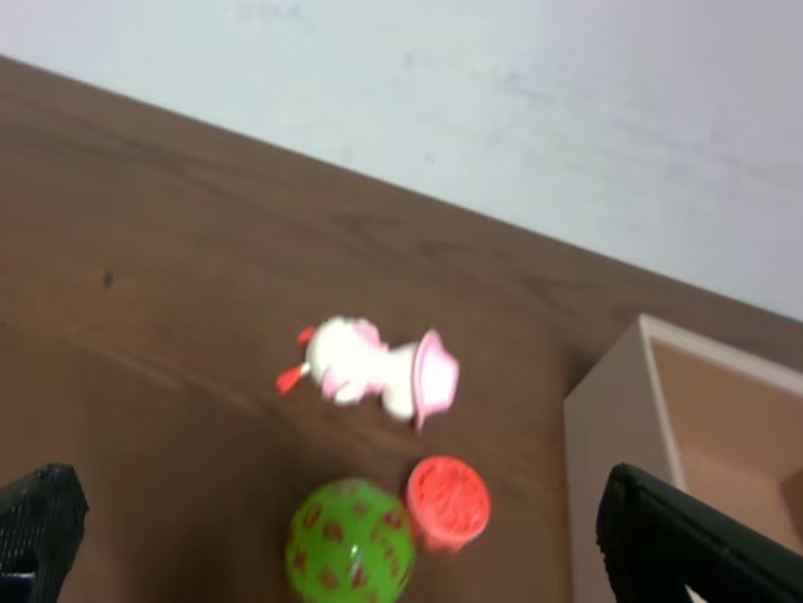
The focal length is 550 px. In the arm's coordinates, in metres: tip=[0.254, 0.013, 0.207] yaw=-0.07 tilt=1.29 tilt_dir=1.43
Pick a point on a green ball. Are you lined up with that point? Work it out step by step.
Green ball: pixel (352, 553)
Going straight down, the gripper lands: below the picture
Offset right in the picture: about 0.053 m
Offset up in the picture: about 0.060 m
Picture right, in the arm's axes = (cos(yaw), sin(yaw)) = (cos(-0.07), sin(-0.07)) = (0.998, -0.070)
Picture up, in the arm's axes = (-sin(yaw), cos(yaw)) = (0.070, 0.998)
Move = offset right * picture right + offset up * picture up = 0.053 * (0.998, -0.070) + 0.060 * (0.070, 0.998) = (0.057, 0.056) m
New position = tip + move = (0.254, 0.013) + (0.057, 0.056) = (0.311, 0.069) m
Distance to move = sqrt(0.057^2 + 0.056^2) = 0.080 m
Lined up (within 0.02 m)? 0.080 >= 0.02, so no
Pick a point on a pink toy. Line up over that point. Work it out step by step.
Pink toy: pixel (407, 374)
Going straight down, the gripper lands: below the picture
Offset right in the picture: about 0.097 m
Offset up in the picture: about 0.188 m
Picture right, in the arm's axes = (cos(yaw), sin(yaw)) = (cos(-0.07), sin(-0.07)) = (0.998, -0.070)
Picture up, in the arm's axes = (-sin(yaw), cos(yaw)) = (0.070, 0.998)
Move = offset right * picture right + offset up * picture up = 0.097 * (0.998, -0.070) + 0.188 * (0.070, 0.998) = (0.110, 0.181) m
New position = tip + move = (0.254, 0.013) + (0.110, 0.181) = (0.364, 0.194) m
Distance to move = sqrt(0.110^2 + 0.181^2) = 0.212 m
Lined up before moving (within 0.02 m)? 0.212 >= 0.02, so no
